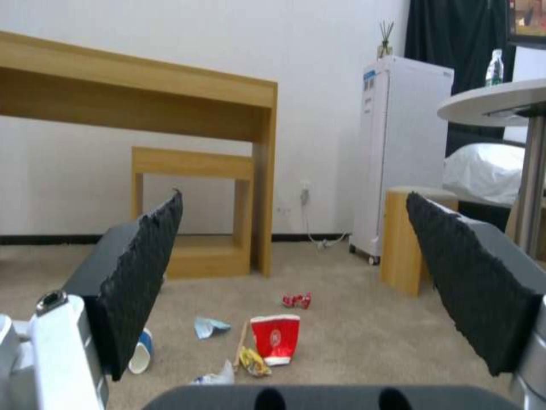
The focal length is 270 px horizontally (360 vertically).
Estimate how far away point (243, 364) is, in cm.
80.3
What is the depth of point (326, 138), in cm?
227.3
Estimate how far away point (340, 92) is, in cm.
228.8
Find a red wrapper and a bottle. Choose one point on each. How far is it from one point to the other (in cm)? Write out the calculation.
Red wrapper: at (276, 332), depth: about 85.5 cm
Bottle: at (495, 70), depth: about 117.6 cm
Offset in the image plane: about 121.3 cm
Depth offset = 117.6 - 85.5 = 32.1 cm
Total distance = sqrt(offset in the image plane^2 + depth offset^2) = sqrt(121.3^2 + 32.1^2) = 125.5 cm
